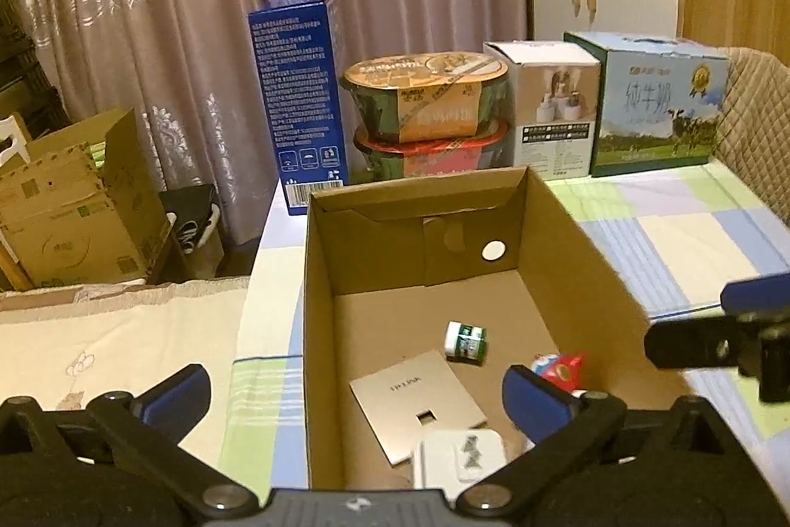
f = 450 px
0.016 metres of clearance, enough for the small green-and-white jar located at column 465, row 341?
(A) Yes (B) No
(B)
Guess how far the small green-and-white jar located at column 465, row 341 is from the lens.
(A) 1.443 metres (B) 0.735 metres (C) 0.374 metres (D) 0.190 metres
(C)
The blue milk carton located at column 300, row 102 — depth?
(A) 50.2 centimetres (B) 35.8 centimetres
(A)
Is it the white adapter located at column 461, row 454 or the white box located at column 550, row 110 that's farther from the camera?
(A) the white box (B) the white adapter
(A)
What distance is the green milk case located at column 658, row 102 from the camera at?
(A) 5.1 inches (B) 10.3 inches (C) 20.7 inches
(C)
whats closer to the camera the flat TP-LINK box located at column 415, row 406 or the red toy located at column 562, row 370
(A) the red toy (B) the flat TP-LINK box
(A)
